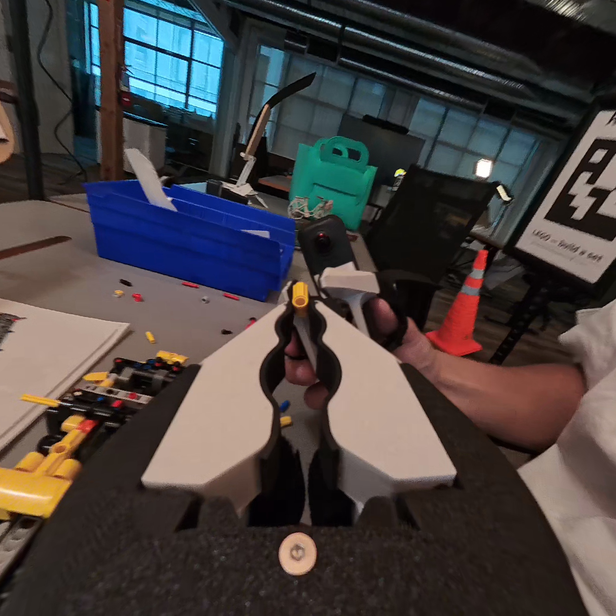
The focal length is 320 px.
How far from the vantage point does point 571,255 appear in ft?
2.01

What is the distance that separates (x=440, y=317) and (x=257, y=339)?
3172 millimetres

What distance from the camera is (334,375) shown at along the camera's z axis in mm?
97

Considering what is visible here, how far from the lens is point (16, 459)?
0.633ft

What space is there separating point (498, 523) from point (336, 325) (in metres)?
0.07

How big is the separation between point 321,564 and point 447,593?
0.02 m

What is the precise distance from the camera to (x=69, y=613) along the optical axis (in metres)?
0.04

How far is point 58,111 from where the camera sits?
4.69 m

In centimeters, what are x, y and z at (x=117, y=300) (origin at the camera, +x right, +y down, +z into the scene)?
(-23.8, -0.6, 39.7)

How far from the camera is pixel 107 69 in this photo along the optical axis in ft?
11.71

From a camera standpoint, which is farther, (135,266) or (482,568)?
(135,266)

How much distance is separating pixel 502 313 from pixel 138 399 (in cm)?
409.6

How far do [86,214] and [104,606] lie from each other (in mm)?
773

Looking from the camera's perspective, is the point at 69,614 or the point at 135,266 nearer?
the point at 69,614

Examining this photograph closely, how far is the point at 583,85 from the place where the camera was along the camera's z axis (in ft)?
14.65

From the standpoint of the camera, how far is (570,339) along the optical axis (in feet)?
1.16

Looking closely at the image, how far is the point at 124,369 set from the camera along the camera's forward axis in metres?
0.26

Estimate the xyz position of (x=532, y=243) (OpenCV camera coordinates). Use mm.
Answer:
(479, -131, 694)

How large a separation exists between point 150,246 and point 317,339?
0.43 metres

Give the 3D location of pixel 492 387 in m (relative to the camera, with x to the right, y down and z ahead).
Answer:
(0.185, 0.082, 0.313)
